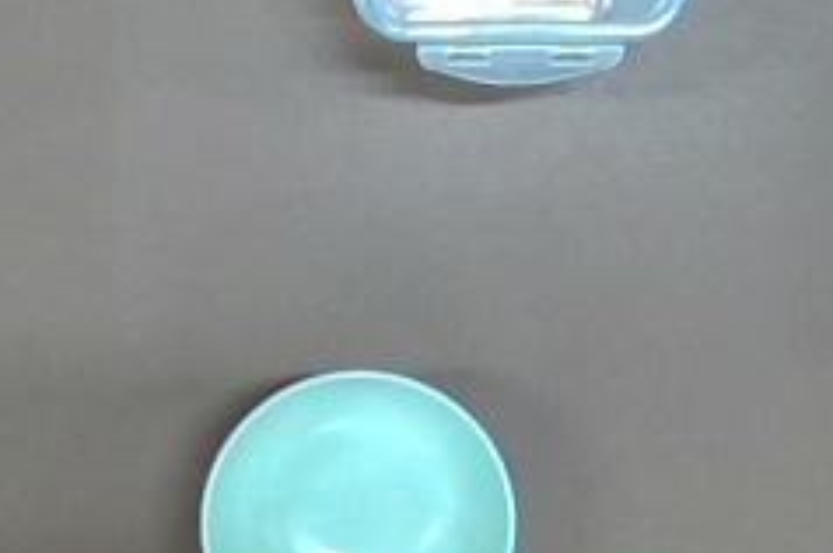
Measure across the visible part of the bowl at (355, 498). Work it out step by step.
Physical size ~ 14.0 cm
Edge pixels: (201, 525), (516, 525)
Apparent size = 516 - 201 = 315 px
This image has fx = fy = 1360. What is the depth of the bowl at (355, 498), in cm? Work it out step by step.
Depth = focal length * physical size / apparent size = 1360 * 14.0 / 315 = 60.4 cm
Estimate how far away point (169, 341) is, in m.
0.61
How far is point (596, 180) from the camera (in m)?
0.60
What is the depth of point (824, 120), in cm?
59.9
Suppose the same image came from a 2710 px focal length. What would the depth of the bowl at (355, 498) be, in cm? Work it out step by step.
Depth = focal length * physical size / apparent size = 2710 * 14.0 / 315 = 120.4 cm
